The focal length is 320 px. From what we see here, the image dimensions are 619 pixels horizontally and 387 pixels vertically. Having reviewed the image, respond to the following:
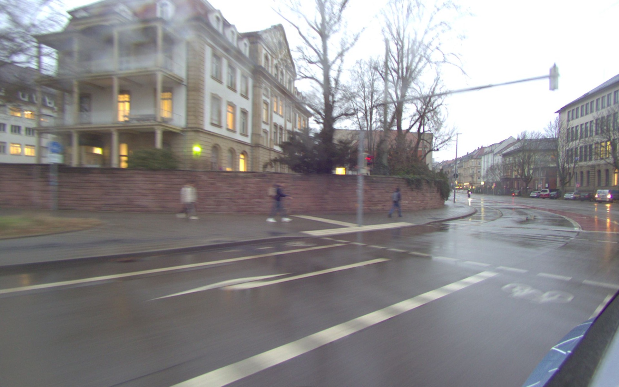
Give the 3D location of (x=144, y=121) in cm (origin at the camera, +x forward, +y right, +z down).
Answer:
(2621, -1316, -537)

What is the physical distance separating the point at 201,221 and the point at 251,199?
4.41m

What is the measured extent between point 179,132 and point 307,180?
16.2 meters

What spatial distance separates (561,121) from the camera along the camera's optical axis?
195ft

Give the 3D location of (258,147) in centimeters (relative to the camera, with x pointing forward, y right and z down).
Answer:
(3925, -574, -504)

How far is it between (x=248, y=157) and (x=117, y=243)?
30357mm

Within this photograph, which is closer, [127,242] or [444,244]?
[127,242]

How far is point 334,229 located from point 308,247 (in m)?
5.88

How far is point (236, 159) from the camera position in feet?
116

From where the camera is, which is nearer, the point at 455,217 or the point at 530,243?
the point at 530,243

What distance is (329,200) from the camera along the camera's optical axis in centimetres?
1901

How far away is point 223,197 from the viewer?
55.5 feet

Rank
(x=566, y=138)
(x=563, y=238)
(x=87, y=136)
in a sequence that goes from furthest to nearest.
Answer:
(x=566, y=138)
(x=87, y=136)
(x=563, y=238)

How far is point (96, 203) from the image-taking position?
16.3 metres

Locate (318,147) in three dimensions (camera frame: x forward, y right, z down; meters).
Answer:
(17.07, 0.68, -2.15)

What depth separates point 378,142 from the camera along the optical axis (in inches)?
877

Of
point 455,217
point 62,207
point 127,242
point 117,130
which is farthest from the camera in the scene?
point 117,130

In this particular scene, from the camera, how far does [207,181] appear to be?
1673cm

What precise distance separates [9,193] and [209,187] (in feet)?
34.5

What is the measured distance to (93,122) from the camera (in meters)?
31.7

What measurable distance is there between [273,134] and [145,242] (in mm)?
36837

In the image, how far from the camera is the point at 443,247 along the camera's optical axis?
349 inches

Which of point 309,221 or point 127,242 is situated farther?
point 309,221
